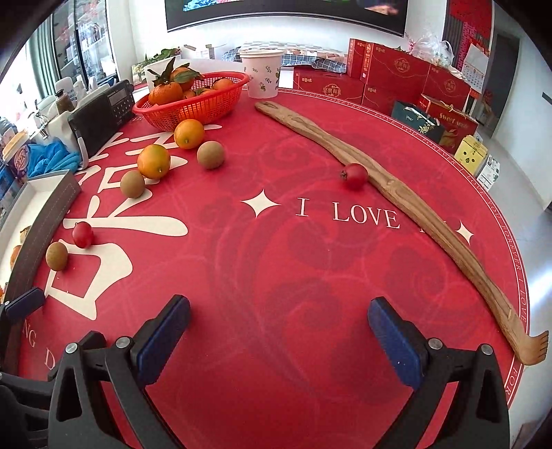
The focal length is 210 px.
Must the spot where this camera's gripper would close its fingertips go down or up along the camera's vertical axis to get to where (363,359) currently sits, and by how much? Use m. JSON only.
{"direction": "down", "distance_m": 0.029}

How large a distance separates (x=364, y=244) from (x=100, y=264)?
199mm

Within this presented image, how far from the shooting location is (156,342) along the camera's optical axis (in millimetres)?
69

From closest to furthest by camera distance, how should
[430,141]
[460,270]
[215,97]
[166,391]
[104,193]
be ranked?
[166,391]
[460,270]
[104,193]
[215,97]
[430,141]

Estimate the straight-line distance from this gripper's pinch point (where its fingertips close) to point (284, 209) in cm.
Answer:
6.1

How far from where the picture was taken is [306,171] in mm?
179

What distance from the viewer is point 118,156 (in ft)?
0.699

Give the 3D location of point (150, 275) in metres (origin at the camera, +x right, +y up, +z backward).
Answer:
(-0.084, -0.026, -0.121)

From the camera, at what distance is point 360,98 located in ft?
3.336

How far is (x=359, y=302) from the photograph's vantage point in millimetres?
113

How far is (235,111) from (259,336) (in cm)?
28.6

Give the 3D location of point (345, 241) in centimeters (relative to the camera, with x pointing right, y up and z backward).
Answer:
(4.5, -0.3, -13.7)

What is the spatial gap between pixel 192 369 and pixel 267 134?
227 mm

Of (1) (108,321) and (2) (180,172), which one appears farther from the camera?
(2) (180,172)

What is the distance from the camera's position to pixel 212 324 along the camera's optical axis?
105mm

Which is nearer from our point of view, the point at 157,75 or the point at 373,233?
the point at 373,233

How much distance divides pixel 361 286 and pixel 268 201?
88 millimetres

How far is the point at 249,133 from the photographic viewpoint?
0.219m

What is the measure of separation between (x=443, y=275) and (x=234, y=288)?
0.146 metres

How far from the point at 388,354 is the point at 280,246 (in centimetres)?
9.0

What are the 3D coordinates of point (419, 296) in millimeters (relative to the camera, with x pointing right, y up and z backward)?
(92, -39, -112)

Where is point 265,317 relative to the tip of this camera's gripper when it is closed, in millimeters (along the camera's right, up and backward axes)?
(-8, -7, 21)

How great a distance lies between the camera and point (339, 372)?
9.0 centimetres

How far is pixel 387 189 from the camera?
15.7 centimetres

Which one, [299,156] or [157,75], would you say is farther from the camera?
[157,75]

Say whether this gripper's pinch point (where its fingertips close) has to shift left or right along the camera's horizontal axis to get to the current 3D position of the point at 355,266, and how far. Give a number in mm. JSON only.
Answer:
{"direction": "right", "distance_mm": 48}

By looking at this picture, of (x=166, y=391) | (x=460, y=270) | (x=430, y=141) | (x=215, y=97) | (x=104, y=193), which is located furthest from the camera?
(x=430, y=141)
